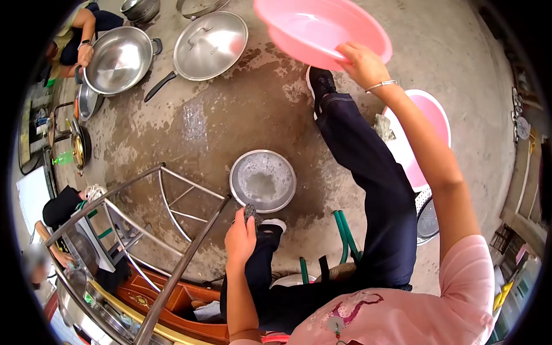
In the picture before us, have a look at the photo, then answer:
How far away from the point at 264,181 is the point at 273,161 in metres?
0.092

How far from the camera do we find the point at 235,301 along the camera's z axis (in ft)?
1.063

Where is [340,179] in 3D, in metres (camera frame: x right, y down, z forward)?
(0.238, -0.017, 0.710)

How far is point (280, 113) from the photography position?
0.629m

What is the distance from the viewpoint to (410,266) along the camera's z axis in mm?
347

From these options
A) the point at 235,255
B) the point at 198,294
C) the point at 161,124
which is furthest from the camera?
the point at 198,294

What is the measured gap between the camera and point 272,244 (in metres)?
0.652

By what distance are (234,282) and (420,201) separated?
759 millimetres

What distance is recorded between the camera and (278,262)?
0.903 metres

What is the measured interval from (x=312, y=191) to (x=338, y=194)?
0.115 meters

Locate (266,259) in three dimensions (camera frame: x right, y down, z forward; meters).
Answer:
(-0.058, 0.257, 0.558)

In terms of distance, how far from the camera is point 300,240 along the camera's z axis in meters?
0.834

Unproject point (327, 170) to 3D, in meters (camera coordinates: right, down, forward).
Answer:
(0.176, -0.051, 0.698)

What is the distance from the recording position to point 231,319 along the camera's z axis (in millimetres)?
308

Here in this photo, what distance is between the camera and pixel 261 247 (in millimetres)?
582

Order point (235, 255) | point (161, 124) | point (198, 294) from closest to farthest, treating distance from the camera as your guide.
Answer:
point (235, 255), point (161, 124), point (198, 294)

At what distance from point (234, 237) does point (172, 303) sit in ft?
3.138

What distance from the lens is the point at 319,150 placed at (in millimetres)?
666

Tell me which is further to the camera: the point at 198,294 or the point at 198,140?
the point at 198,294

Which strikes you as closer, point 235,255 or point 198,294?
point 235,255

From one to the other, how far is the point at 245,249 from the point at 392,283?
1.283ft

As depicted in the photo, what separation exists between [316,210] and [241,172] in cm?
35.5
